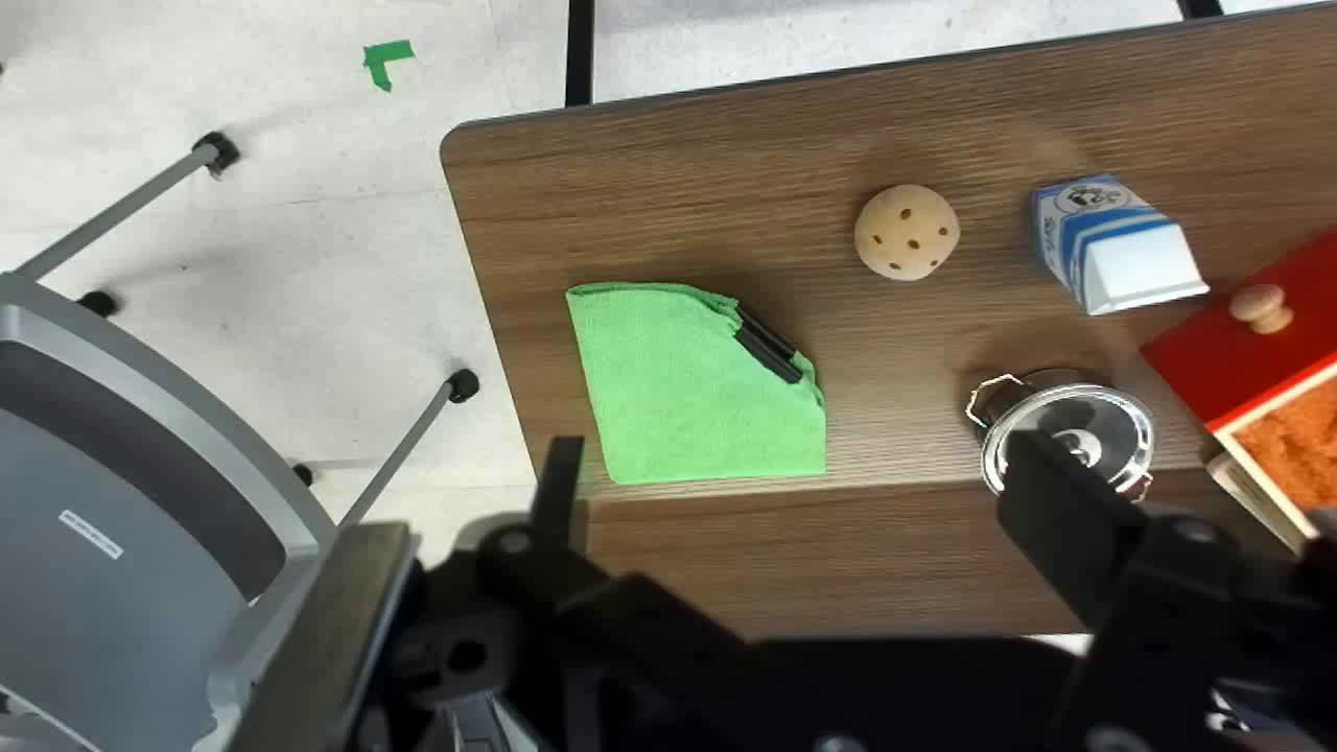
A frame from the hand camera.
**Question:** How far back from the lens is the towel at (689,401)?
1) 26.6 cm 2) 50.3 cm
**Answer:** 2

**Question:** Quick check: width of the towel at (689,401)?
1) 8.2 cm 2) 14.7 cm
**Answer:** 2

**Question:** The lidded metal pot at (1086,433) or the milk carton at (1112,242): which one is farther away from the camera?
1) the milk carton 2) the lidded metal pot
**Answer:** 2

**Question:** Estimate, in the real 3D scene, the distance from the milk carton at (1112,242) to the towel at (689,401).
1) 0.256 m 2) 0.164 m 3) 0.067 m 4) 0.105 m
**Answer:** 1

